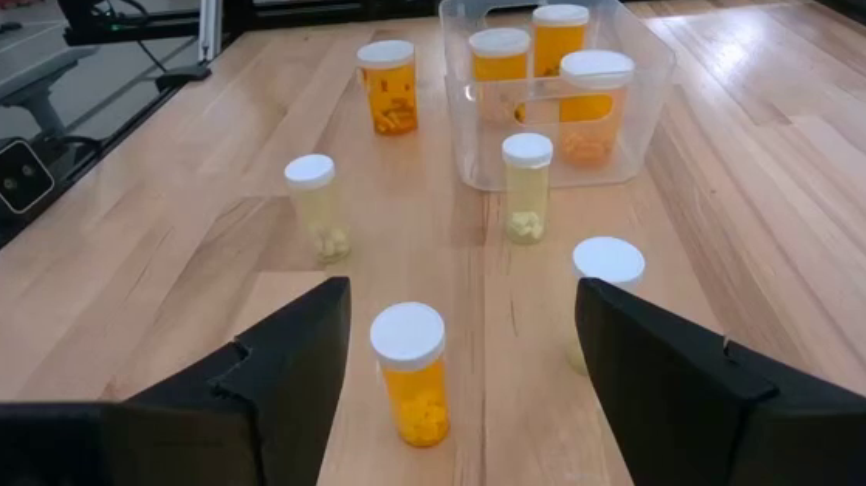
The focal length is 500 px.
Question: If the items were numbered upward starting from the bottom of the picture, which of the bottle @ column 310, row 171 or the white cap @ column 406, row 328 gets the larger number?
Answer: the bottle

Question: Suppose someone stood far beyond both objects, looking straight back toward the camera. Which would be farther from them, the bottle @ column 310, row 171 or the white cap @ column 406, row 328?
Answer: the white cap

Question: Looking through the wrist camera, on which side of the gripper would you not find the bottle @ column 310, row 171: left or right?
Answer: right

